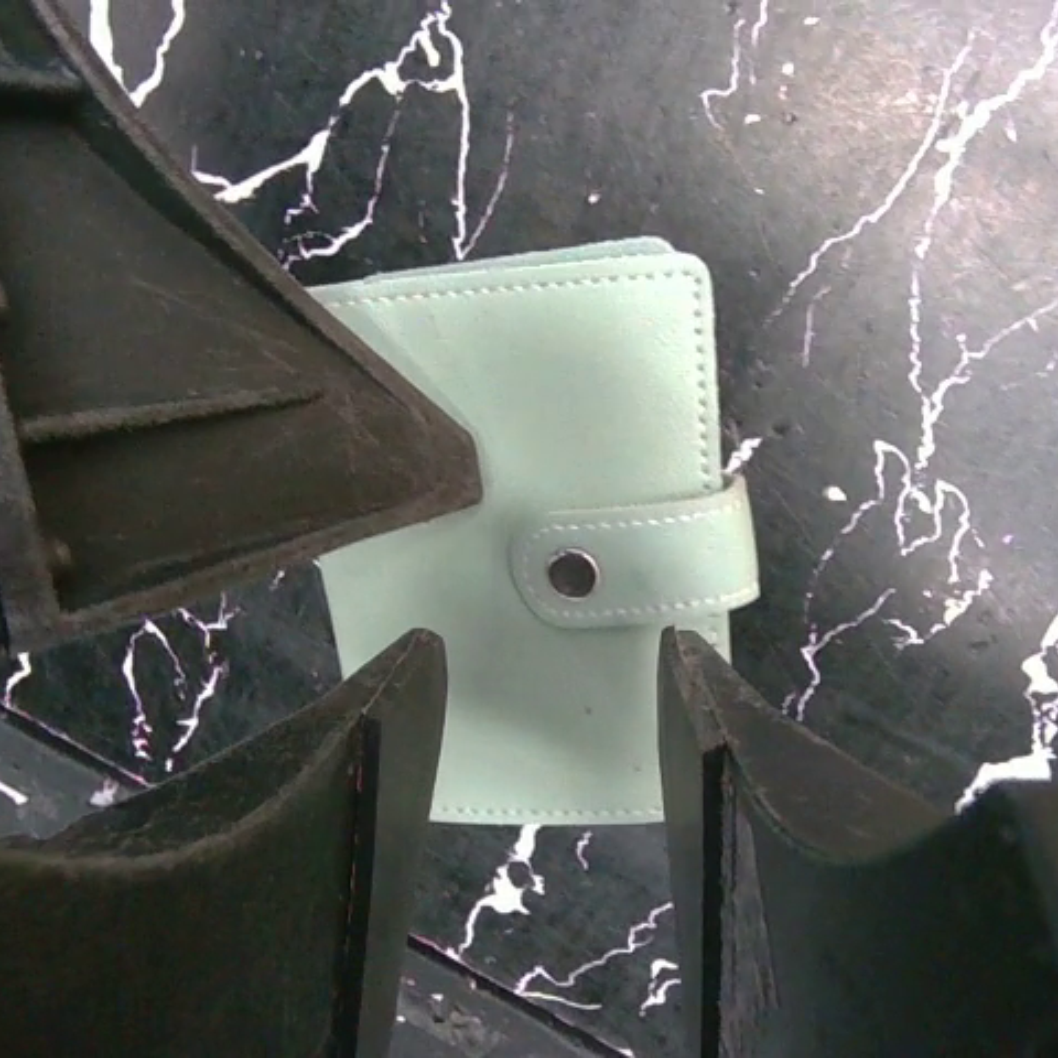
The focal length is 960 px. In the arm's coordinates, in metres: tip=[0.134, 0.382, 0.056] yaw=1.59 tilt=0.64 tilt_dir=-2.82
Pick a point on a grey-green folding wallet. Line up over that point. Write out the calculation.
Grey-green folding wallet: at (556, 342)
Spot straight below the gripper: (581, 597)
Error right in the picture ≈ -0.004 m
Error up in the picture ≈ 0.045 m
Picture right, in the arm's axes = (cos(yaw), sin(yaw)) = (cos(1.59), sin(1.59)) = (-0.019, 1.000)
Picture up, in the arm's axes = (-sin(yaw), cos(yaw)) = (-1.000, -0.019)
Move = error right × picture right + error up × picture up = -0.004 × (-0.019, 1.000) + 0.045 × (-1.000, -0.019) = (-0.045, -0.005) m
Goal = tip + move = (0.134, 0.382) + (-0.045, -0.005) = (0.089, 0.377) m
Distance to move = √((-0.045)² + (-0.005)²) = 0.045 m
Already lined up (within 0.02 m)? 0.045 ≥ 0.02, so no
